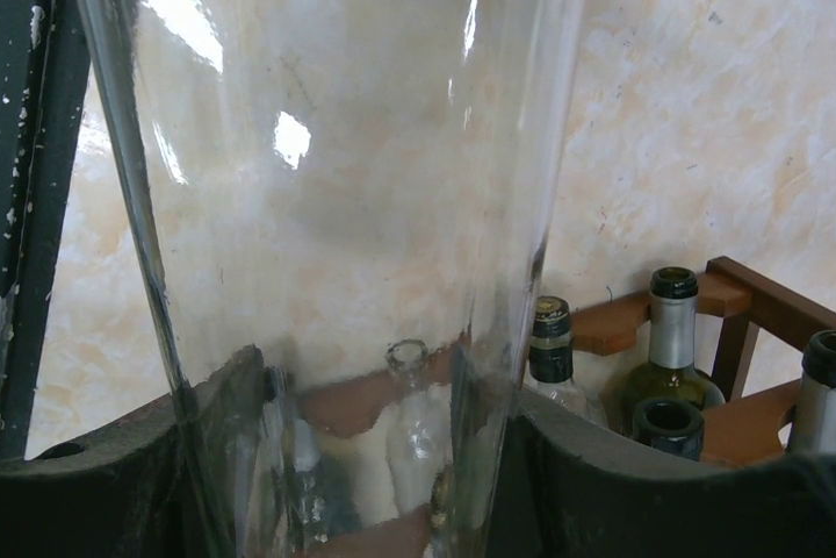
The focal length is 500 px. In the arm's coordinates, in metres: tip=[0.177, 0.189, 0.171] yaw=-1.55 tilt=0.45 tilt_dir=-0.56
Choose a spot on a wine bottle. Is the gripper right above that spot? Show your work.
Wine bottle: pixel (668, 421)
Going straight down, the gripper lands at: (292, 187)
Offset right in the image ≈ 0.158 m
Offset up in the image ≈ -0.083 m
Image right, in the arm's axes = (cos(yaw), sin(yaw)) = (cos(-1.55), sin(-1.55)) = (0.021, -1.000)
Image up, in the arm's axes = (-sin(yaw), cos(yaw)) = (1.000, 0.021)
Move = offset right × image right + offset up × image up = 0.158 × (0.021, -1.000) + (-0.083) × (1.000, 0.021) = (-0.080, -0.160) m
Goal = tip + move = (0.177, 0.189) + (-0.080, -0.160) = (0.097, 0.029) m
Length of the move = √((-0.080)² + (-0.160)²) = 0.179 m
Lined up (within 0.02 m)? 0.179 ≥ 0.02, so no
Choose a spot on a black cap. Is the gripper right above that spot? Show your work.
Black cap: pixel (835, 348)
Going straight down, the gripper lands at: (292, 187)
Offset right in the image ≈ 0.243 m
Offset up in the image ≈ -0.052 m
Image right, in the arm's axes = (cos(yaw), sin(yaw)) = (cos(-1.55), sin(-1.55)) = (0.021, -1.000)
Image up, in the arm's axes = (-sin(yaw), cos(yaw)) = (1.000, 0.021)
Move = offset right × image right + offset up × image up = 0.243 × (0.021, -1.000) + (-0.052) × (1.000, 0.021) = (-0.047, -0.244) m
Goal = tip + move = (0.177, 0.189) + (-0.047, -0.244) = (0.130, -0.055) m
Length of the move = √((-0.047)² + (-0.244)²) = 0.248 m
Lined up (within 0.02 m)? 0.248 ≥ 0.02, so no
